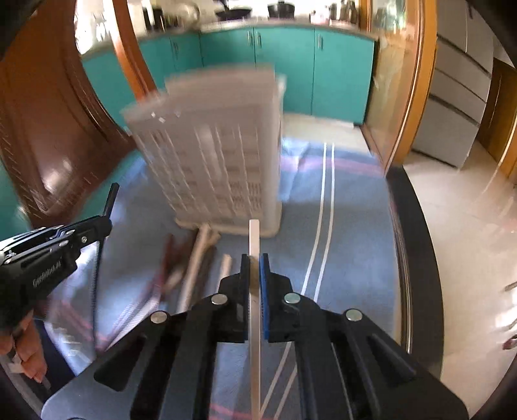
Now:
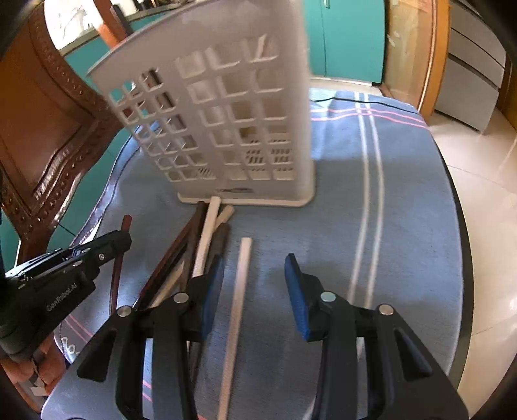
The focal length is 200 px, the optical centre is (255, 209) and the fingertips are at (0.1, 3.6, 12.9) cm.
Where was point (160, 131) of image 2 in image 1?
[173, 173]
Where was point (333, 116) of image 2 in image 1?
[302, 167]
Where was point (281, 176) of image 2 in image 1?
[255, 214]
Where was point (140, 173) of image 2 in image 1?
[145, 198]
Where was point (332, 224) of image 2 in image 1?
[290, 251]
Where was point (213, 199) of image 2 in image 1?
[203, 226]
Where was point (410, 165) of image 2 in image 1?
[357, 210]
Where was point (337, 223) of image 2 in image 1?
[294, 250]
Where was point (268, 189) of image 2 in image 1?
[245, 223]
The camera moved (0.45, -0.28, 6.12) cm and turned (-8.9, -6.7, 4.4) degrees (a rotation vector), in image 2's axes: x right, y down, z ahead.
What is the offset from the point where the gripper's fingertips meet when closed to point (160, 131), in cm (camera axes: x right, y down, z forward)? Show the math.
Same point in image 1: (173, 173)
Lens distortion: too large to triangulate
Depth by eye ≈ 11.7 cm
Right of the camera ≈ -6.5 cm
Down from the camera ≈ -5.4 cm
Offset = (right, down, depth) − fingertips = (-6.5, -5.4, 11.7) − (0.1, 3.6, 12.9) = (-6.6, -9.0, -1.2) cm
Between the fingers? no
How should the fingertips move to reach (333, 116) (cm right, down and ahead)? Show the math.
Same point in image 1: (302, 167)
Lens distortion: too large to triangulate
Depth by eye ≈ 20.4 cm
Right of the camera ≈ 9.1 cm
Down from the camera ≈ -11.0 cm
Offset = (right, down, depth) − fingertips = (9.1, -11.0, 20.4) − (0.1, 3.6, 12.9) = (9.0, -14.6, 7.5) cm
Between the fingers? no
